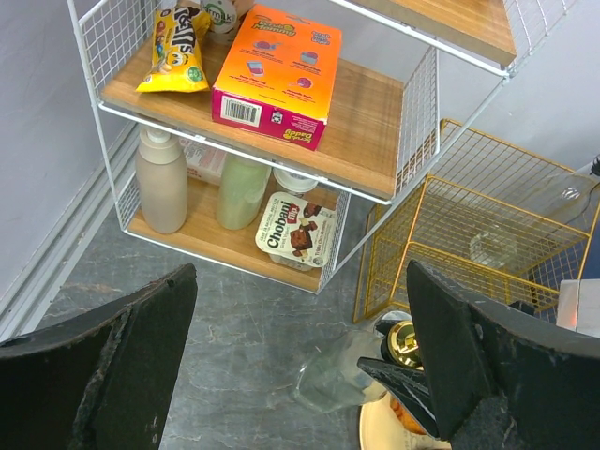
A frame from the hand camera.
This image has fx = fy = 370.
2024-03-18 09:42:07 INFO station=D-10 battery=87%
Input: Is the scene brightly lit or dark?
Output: Brightly lit
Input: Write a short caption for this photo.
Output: Gripper near a shelf of snacks and bottles
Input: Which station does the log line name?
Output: D-10
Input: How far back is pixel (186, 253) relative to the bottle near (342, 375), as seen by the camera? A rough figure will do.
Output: Approx. 7 inches.
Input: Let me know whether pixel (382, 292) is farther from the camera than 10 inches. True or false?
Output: True.
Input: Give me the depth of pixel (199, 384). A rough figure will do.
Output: Approx. 18 inches.
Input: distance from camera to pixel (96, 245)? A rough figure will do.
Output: Approx. 20 inches.
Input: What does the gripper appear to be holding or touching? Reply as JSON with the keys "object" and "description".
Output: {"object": "jar or bottle", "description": "clear, with a gold-coloured lid or top, by the right finger; it's unclear whether it is gripped"}
